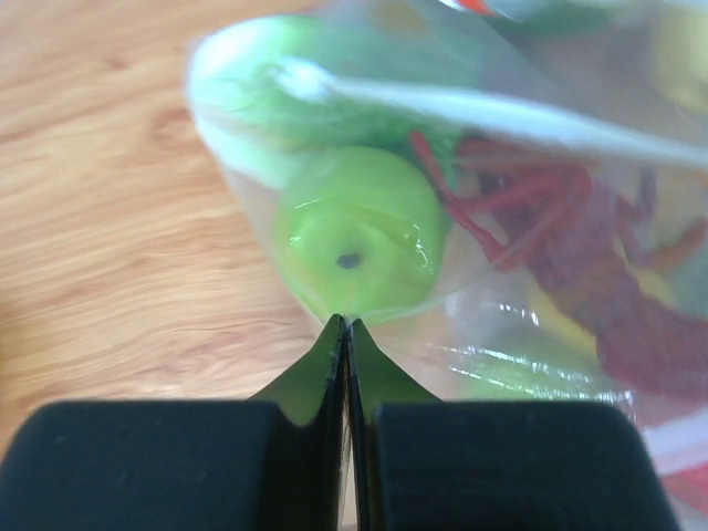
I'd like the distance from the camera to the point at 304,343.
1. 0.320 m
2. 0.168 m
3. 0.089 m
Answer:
1.
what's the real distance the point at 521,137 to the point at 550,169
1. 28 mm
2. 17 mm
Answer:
1.
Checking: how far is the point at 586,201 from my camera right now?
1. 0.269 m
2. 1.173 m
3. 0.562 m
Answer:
1.
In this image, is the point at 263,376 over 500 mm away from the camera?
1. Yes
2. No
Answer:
2.
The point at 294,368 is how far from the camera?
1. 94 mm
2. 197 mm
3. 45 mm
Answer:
1.
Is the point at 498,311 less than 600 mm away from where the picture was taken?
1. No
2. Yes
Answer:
2.
